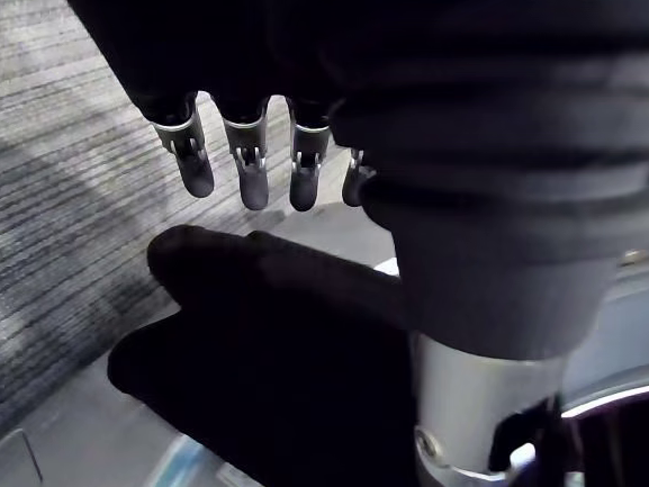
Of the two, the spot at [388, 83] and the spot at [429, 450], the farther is the spot at [429, 450].
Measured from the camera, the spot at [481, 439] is 0.09 m away.
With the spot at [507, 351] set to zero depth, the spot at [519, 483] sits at 0.02 m.
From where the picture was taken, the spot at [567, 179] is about 0.05 m away.
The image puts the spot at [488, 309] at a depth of 0.06 m.
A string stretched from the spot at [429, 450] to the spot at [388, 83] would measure 0.10 m.
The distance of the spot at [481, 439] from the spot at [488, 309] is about 0.05 m.
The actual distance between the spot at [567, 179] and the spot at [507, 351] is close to 0.04 m.
